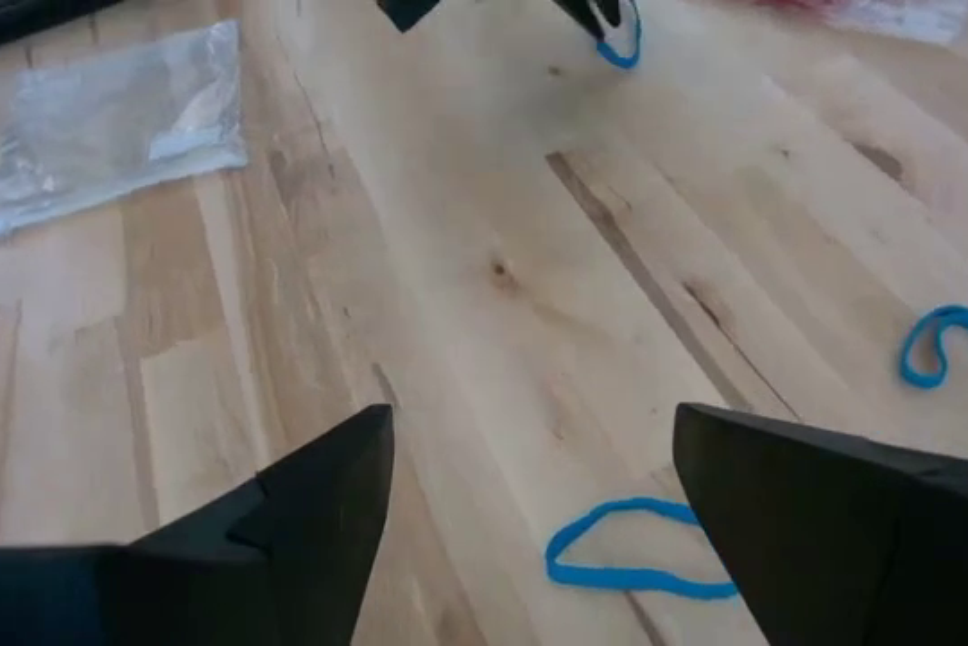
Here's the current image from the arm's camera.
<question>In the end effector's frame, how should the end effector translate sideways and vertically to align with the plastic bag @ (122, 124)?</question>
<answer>Left by 23.8 cm, then up by 4.7 cm.</answer>
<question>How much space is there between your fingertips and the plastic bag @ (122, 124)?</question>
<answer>About 37.9 cm.</answer>
